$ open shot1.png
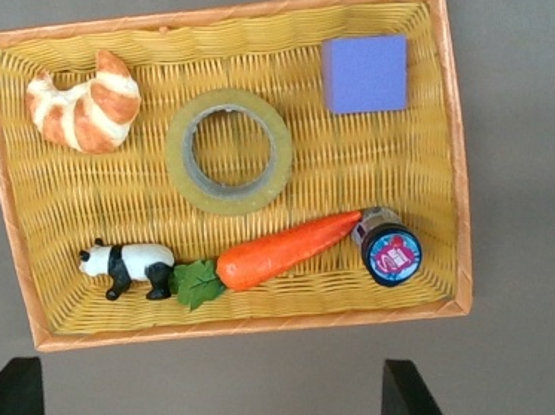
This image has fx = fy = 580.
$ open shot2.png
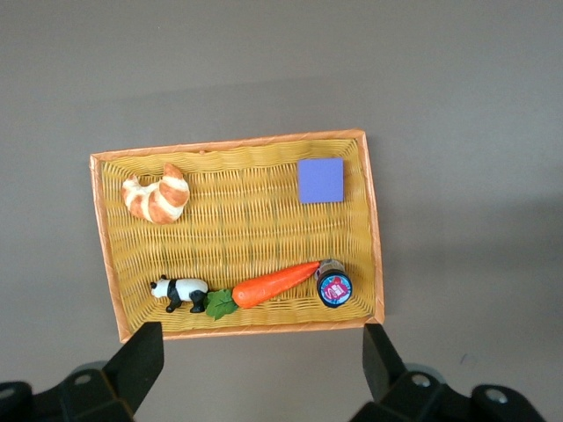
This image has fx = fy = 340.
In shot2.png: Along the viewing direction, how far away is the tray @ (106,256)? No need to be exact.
It's roughly 49 centimetres from the lens.

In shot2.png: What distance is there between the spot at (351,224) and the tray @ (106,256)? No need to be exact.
It comes to 36 centimetres.

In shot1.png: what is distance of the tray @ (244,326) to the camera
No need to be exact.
It's 51 centimetres away.

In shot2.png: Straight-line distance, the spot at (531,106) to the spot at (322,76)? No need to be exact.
My estimate is 33 centimetres.

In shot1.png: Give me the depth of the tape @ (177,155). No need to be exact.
The camera is 49 centimetres from the tape @ (177,155).

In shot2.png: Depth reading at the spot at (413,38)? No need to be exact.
I'd estimate 52 centimetres.

